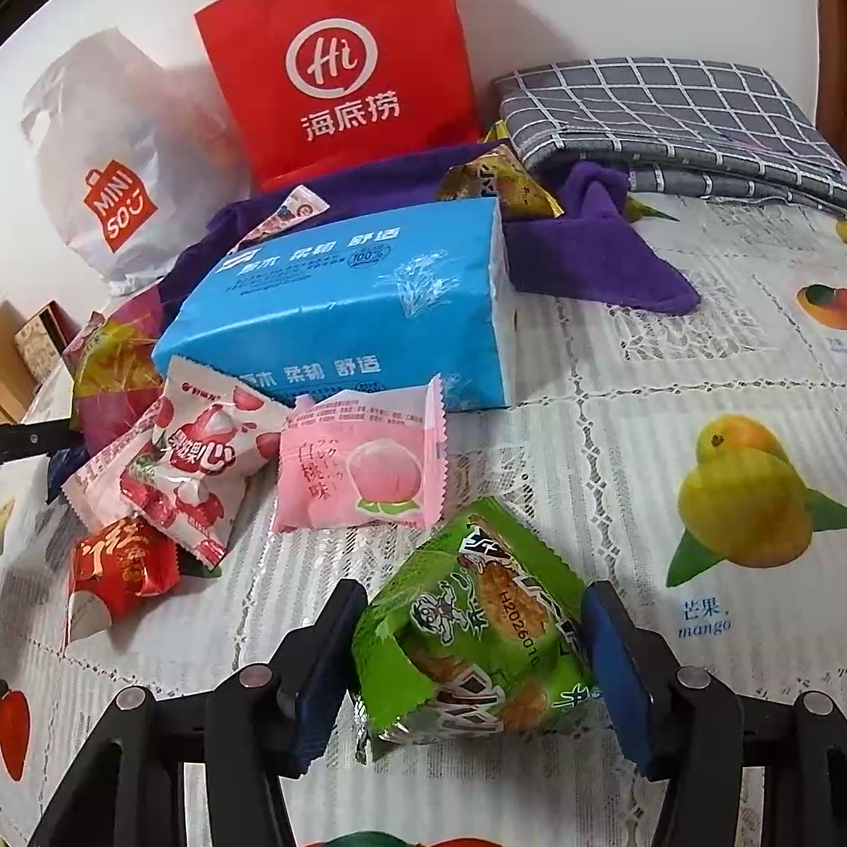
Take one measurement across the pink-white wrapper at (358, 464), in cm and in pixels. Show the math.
Real size ≈ 4.6 cm
Opposite edges: (357, 391), (360, 524)
Size in the image = √((360 − 357)² + (524 − 391)²) = 133 px
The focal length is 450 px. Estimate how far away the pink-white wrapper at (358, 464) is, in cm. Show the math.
Distance = focal length × real size / size in the image = 450 × 4.6 / 133 = 15.6 cm
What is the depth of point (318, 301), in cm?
14.2
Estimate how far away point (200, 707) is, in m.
0.066
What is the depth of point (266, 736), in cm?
6.1
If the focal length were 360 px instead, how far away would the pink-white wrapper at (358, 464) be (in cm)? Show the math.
Distance = focal length × real size / size in the image = 360 × 4.6 / 133 = 12.5 cm
